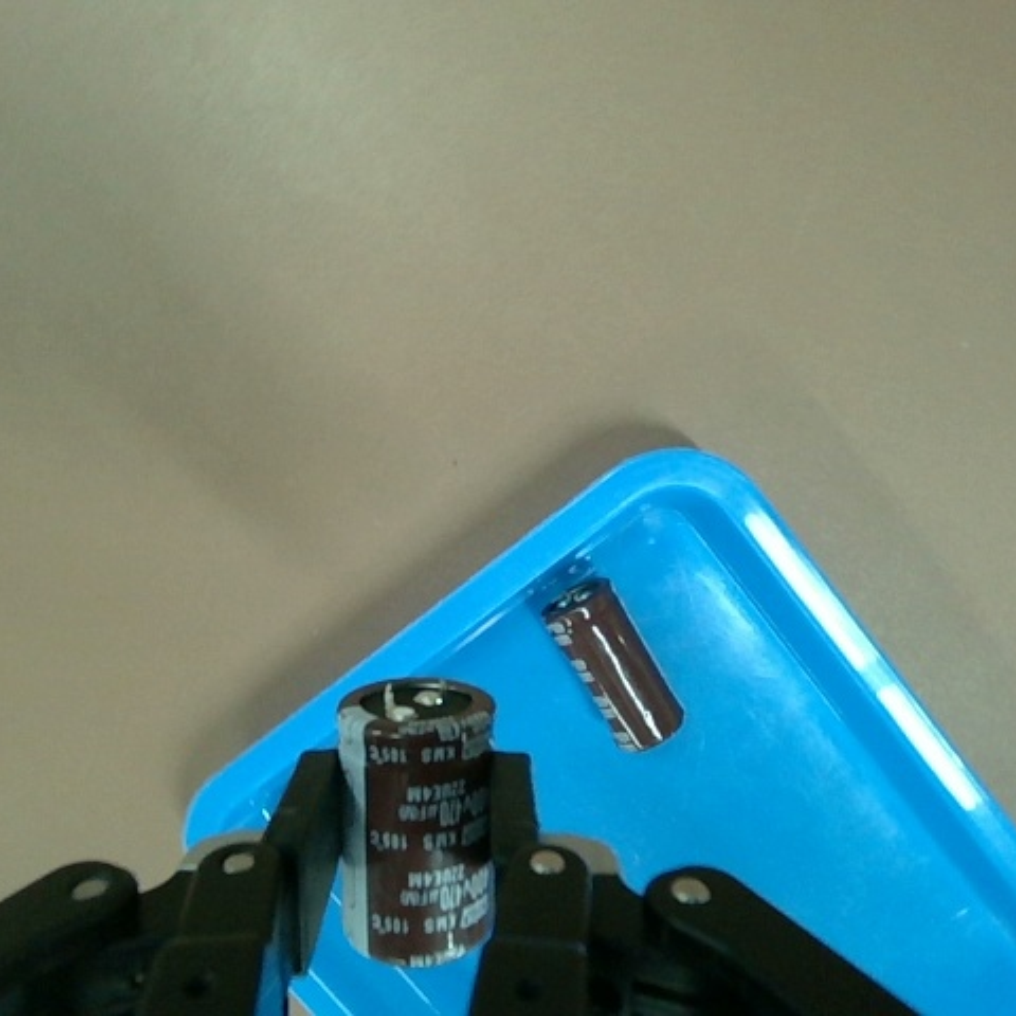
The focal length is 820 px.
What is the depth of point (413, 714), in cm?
14.9
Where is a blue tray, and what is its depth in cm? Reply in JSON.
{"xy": [807, 782], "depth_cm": 33.4}
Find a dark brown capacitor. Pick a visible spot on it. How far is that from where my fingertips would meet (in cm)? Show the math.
Where the fingertips would meet: at (412, 827), depth ≈ 16.4 cm
Dark brown capacitor: at (411, 731), depth ≈ 14.2 cm
Forward = object depth - fingertip depth = 14.2 - 16.4 = -2.2 cm
Right of the fingertips ≈ 0.1 cm
Down from the fingertips ≈ -2.5 cm
Distance = √(forward² + right² + down²) = √((-2.2)² + 0.1² + (-2.5)²) = 3.3 cm
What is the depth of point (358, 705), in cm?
15.3
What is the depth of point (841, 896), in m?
0.341
